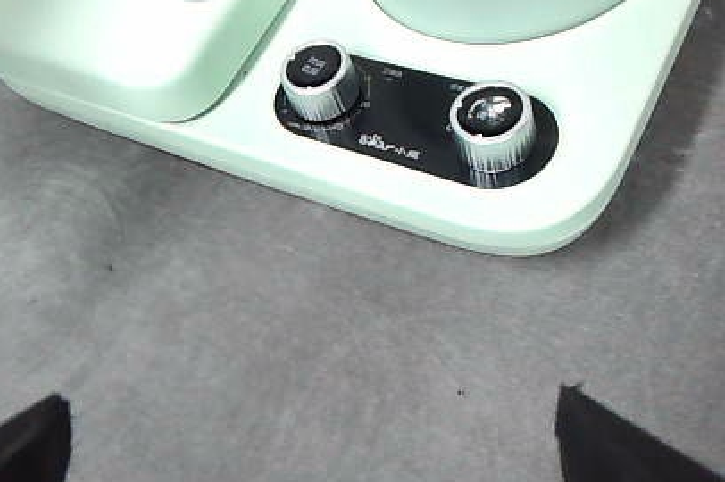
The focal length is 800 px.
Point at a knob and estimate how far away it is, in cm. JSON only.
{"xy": [320, 77], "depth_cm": 36.1}
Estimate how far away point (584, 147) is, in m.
0.33
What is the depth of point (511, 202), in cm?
32.4
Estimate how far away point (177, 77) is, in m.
0.38
